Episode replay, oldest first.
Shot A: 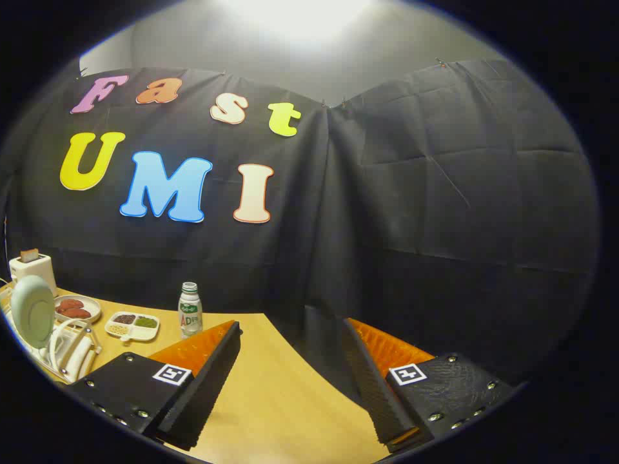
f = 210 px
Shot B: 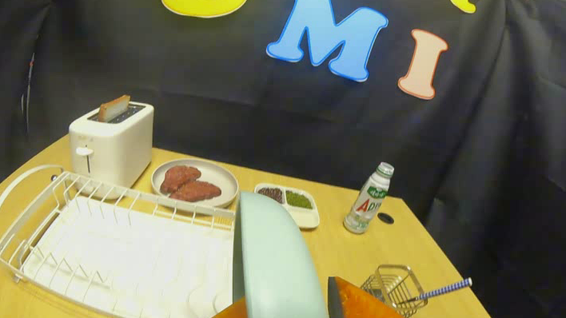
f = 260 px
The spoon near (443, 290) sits twenty-four centimetres from the camera.
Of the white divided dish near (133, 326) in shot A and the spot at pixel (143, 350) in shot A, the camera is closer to the spot at pixel (143, 350) in shot A.
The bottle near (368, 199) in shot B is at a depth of fifty-three centimetres.
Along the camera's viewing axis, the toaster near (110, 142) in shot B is forty centimetres out.
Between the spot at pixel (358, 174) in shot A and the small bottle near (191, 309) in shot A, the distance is eighty-five centimetres.
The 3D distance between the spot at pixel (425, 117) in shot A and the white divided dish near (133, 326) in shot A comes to one hundred twenty-seven centimetres.
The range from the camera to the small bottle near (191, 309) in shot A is thirty-nine centimetres.
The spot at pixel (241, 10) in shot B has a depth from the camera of sixty-four centimetres.
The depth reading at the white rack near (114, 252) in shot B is thirty-three centimetres.
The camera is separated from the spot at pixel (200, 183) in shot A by seventy-four centimetres.
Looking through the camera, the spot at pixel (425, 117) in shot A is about sixty-three centimetres away.
